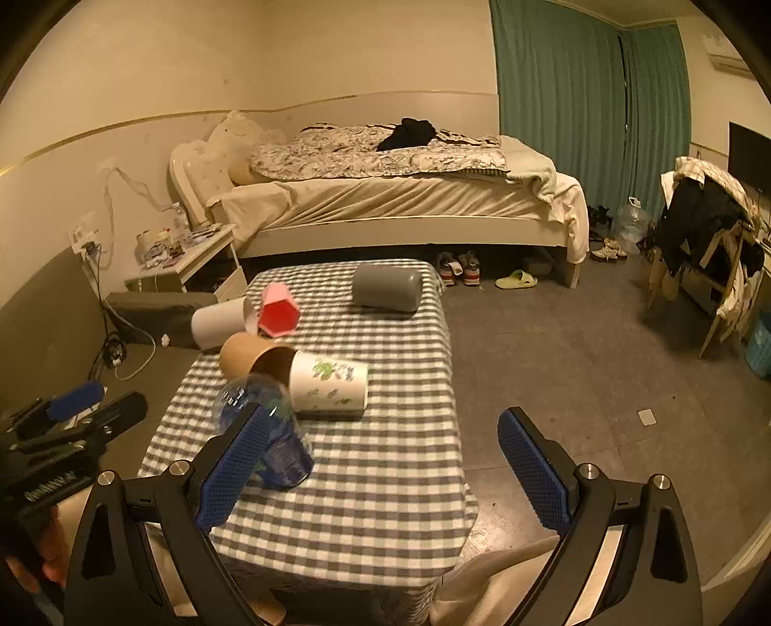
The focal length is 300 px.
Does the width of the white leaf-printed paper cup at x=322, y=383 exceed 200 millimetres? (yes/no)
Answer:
no
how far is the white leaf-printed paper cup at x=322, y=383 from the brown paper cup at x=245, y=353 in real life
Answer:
about 98 millimetres
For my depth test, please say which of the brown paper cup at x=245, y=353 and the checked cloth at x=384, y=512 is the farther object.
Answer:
the brown paper cup
